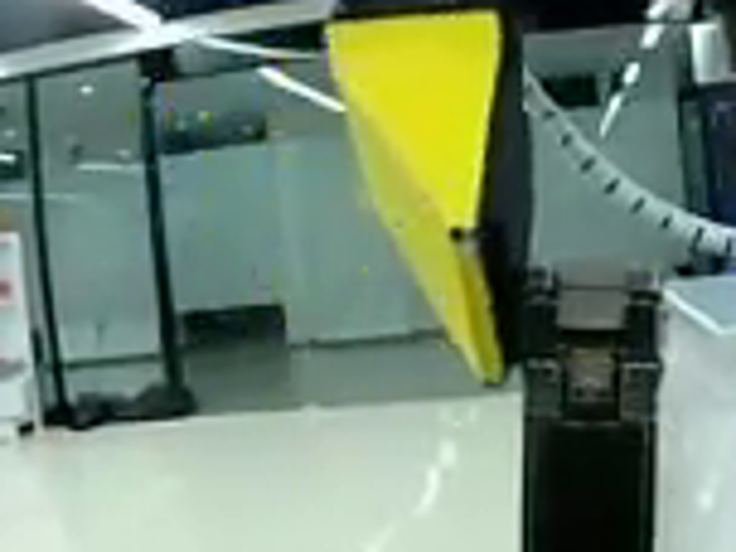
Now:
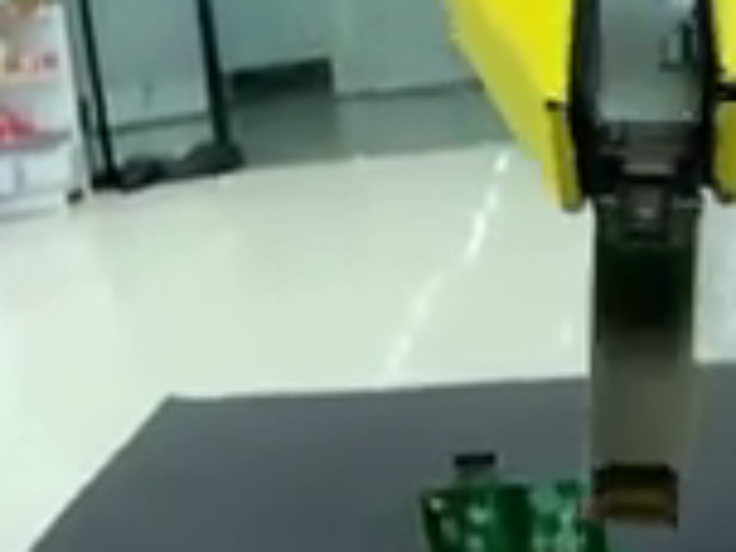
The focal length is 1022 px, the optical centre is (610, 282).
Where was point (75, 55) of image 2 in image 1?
[29, 285]
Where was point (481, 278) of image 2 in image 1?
[432, 530]
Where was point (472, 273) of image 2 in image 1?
[423, 525]
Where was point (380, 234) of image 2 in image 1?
[331, 483]
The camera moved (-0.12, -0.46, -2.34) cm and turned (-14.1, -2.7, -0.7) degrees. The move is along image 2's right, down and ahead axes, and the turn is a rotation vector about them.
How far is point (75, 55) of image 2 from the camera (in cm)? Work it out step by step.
Same point in image 1: (29, 285)
Lens distortion: too large to triangulate
Depth ≈ 549.0 cm
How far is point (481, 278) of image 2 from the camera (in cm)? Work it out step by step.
Same point in image 1: (432, 530)
Lens distortion: too large to triangulate
Depth ≈ 357.1 cm
